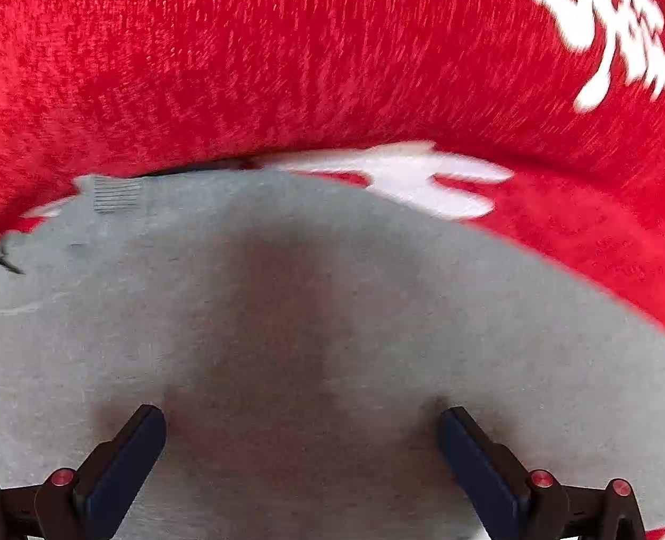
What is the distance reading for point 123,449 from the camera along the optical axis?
0.07m

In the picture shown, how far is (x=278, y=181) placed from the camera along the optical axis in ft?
0.53

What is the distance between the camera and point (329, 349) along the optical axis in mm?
114

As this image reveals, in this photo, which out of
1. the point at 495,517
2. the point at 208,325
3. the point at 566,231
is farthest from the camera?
the point at 566,231

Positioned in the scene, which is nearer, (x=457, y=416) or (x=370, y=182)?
(x=457, y=416)

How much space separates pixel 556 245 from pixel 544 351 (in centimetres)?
7.6

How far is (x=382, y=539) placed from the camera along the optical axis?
75 mm

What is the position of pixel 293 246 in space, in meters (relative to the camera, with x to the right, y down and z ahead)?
(-0.016, -0.010, 0.138)

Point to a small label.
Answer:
(115,196)

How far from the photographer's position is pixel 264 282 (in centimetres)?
12.8

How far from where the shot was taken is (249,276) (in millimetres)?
129

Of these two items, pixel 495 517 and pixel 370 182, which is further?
pixel 370 182

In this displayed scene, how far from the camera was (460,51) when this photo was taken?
5.38 inches

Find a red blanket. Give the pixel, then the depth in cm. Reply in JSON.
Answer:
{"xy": [245, 58], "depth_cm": 12.9}

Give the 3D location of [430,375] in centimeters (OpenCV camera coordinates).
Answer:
(3.5, 3.6, 10.9)

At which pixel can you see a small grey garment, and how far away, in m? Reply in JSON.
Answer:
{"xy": [298, 323], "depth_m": 0.119}

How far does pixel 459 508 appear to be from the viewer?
0.266 ft

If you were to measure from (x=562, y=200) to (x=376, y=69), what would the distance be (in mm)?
152

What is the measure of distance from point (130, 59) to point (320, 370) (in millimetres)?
164

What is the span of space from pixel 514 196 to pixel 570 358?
0.352ft
